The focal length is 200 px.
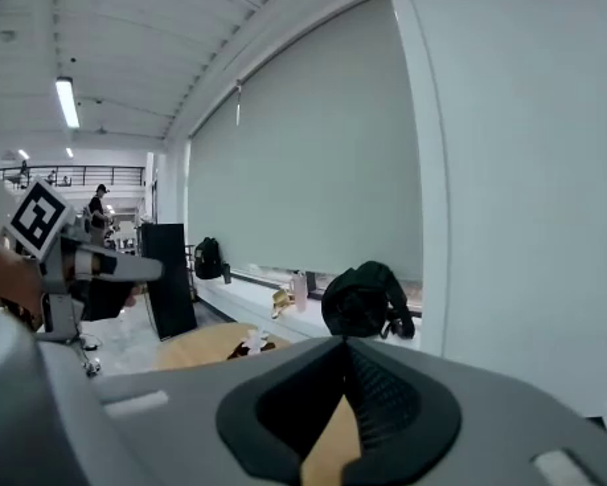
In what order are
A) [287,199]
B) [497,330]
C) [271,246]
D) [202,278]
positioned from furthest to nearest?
1. [202,278]
2. [271,246]
3. [287,199]
4. [497,330]

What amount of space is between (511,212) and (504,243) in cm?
10.6

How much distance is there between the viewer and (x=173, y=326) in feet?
5.671

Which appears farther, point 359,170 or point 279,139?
point 279,139

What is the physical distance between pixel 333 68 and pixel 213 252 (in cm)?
221.6

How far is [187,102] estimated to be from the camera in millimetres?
2439

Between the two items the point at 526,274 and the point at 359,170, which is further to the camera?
the point at 359,170

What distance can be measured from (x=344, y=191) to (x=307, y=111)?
26.21 inches

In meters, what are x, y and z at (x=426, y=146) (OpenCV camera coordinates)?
(0.441, -0.366, 0.606)

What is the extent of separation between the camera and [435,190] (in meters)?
0.603

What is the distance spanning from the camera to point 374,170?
977mm

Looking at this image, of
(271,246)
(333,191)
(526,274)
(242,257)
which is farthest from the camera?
(242,257)

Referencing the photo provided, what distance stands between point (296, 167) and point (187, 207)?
8.492 ft

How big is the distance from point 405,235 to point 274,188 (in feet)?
3.439

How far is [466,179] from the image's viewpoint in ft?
1.727

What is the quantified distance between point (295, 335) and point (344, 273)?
58.5 centimetres

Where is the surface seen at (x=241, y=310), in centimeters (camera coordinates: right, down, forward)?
(-55.9, 58.8, 173.7)

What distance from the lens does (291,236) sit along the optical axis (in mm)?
1460

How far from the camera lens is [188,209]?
3118mm

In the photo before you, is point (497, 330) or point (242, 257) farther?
point (242, 257)

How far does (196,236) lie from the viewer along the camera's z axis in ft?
9.585

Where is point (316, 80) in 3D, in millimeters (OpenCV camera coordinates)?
(44, -1135, 1180)

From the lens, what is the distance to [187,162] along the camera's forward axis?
3.102m
